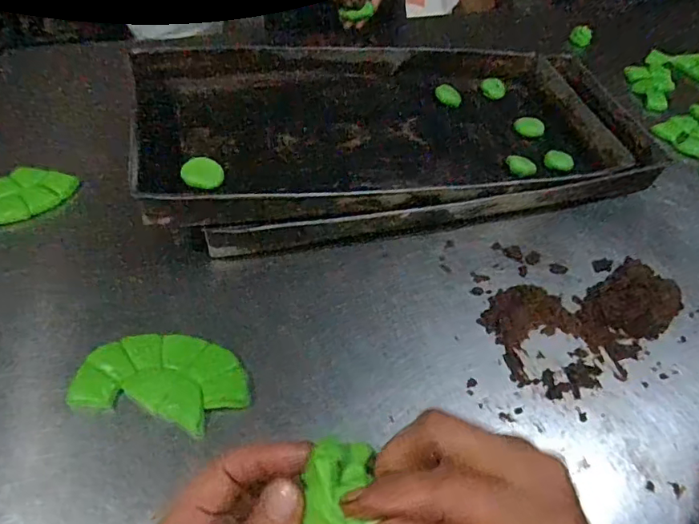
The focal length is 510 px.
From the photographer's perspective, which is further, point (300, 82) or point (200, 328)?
point (300, 82)

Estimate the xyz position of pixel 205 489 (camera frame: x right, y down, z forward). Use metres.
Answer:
(-0.064, 0.101, 0.228)

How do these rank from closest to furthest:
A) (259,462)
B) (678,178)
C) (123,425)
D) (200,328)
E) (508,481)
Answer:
(508,481)
(259,462)
(123,425)
(200,328)
(678,178)

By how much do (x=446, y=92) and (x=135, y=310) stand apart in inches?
27.16

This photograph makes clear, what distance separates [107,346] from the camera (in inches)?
25.31

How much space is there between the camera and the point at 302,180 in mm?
802

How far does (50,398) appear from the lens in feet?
2.010

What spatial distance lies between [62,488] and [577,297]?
71.8 cm

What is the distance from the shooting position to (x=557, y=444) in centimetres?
62.3

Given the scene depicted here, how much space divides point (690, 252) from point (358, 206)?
53.7cm

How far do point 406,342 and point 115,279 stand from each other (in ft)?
1.345

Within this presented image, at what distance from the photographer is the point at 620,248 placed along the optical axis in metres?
0.838

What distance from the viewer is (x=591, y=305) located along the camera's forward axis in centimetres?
76.0

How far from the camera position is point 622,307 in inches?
29.54

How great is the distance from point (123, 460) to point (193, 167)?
0.408m

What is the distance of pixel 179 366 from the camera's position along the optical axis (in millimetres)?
632

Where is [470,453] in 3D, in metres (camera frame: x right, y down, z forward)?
(0.046, 0.073, 0.196)

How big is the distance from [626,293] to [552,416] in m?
0.237

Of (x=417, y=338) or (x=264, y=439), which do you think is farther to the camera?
(x=417, y=338)

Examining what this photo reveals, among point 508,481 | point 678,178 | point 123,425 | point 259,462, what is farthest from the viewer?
point 678,178

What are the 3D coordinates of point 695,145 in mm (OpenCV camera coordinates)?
(697, -235, 1031)

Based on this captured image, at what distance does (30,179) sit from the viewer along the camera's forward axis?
2.648ft
